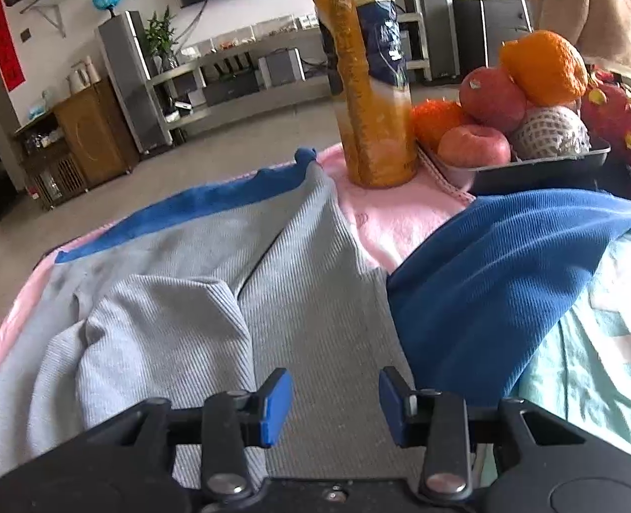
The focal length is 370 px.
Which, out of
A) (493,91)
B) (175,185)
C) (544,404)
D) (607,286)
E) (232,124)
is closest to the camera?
(544,404)

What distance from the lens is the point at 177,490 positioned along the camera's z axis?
50 millimetres

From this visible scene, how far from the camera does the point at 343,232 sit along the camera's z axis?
353 millimetres

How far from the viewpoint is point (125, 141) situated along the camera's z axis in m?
2.063

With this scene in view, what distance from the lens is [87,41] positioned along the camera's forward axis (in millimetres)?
1799

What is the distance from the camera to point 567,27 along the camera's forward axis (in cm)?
96.6

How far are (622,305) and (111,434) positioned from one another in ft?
0.830

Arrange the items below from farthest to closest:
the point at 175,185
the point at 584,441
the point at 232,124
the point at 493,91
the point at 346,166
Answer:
the point at 232,124
the point at 175,185
the point at 346,166
the point at 493,91
the point at 584,441

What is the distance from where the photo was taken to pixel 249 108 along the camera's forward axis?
84.64 inches

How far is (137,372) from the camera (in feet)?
0.904

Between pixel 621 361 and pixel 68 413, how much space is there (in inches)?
15.45

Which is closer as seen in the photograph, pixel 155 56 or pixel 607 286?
pixel 607 286

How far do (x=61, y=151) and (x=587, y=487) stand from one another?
2624 mm

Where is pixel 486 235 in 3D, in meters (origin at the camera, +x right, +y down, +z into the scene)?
(0.113, -0.016, 0.230)

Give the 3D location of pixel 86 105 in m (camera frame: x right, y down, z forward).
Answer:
(-1.364, -0.917, 1.787)

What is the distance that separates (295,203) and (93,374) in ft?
0.886

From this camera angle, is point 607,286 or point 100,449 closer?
point 100,449

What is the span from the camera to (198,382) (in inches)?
10.11

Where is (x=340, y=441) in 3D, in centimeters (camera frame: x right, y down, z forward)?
(1.4, 10.9, 20.1)

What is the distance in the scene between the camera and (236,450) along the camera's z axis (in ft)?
0.209

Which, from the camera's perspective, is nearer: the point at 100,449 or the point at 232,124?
the point at 100,449

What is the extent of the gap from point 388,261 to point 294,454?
0.190 metres

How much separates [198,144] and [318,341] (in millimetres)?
2134
